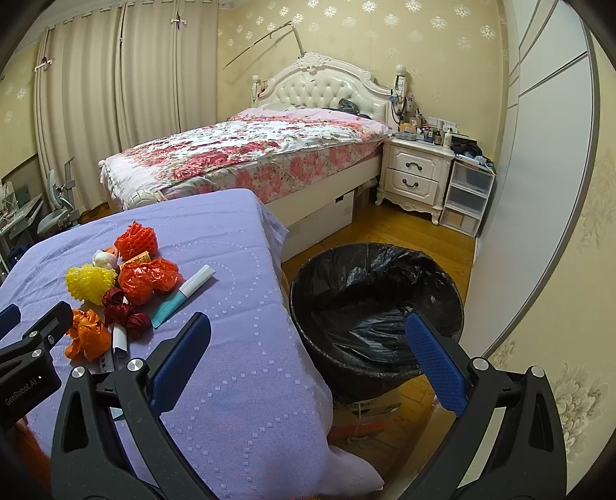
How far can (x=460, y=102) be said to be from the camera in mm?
1363

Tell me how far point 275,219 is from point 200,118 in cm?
299.9

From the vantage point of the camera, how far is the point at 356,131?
131.9cm

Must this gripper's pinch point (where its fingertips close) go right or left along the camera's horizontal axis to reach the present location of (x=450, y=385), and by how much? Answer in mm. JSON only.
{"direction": "right", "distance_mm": 49}

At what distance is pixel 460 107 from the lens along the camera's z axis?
1.389 meters

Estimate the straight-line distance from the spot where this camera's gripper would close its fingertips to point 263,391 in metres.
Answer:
0.086

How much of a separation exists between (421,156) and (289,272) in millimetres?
1202

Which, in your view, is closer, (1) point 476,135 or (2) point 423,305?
(2) point 423,305

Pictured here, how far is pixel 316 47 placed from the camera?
1804mm

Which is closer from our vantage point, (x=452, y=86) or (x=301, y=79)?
(x=452, y=86)

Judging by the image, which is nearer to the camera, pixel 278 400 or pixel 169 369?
pixel 169 369

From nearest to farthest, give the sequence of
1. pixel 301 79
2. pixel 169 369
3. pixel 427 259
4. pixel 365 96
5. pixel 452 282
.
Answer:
pixel 169 369 → pixel 452 282 → pixel 427 259 → pixel 365 96 → pixel 301 79

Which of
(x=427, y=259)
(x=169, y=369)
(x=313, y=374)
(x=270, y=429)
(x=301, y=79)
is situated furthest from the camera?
(x=301, y=79)

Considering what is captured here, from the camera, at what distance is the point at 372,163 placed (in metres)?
1.604

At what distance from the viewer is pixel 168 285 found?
0.218 metres

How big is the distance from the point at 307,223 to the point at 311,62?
1837 mm

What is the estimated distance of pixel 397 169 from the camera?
5.244 ft

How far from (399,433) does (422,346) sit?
76.7 centimetres

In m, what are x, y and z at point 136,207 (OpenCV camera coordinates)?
(-0.444, -0.105, 0.485)

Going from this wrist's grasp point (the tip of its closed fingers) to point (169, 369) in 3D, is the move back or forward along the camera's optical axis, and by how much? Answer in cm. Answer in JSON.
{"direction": "back", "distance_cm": 6.3}

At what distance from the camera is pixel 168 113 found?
86.33 inches

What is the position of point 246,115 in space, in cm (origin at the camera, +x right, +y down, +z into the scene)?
(-66.1, -139.4, 216.4)

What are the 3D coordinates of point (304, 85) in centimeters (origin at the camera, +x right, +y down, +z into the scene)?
(-4.4, -169.2, 204.4)

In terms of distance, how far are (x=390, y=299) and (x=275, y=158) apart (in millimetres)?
700

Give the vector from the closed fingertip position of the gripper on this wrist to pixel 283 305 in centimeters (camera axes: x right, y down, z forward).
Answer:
(-2.7, 2.2, 10.6)

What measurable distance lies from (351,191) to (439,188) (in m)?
0.658

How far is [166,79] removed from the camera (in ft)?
6.316
